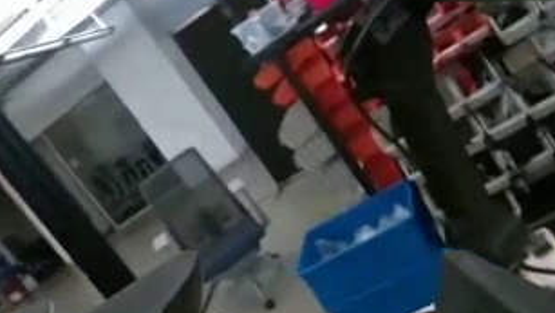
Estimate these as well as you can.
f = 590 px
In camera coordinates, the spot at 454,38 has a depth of 91.7 in.
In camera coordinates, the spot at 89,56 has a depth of 208.9 in.
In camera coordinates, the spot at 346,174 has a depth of 122.4 in.
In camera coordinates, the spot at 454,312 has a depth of 3.8 in.
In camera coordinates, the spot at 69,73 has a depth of 208.7 in.
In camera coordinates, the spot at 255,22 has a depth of 119.8 in.
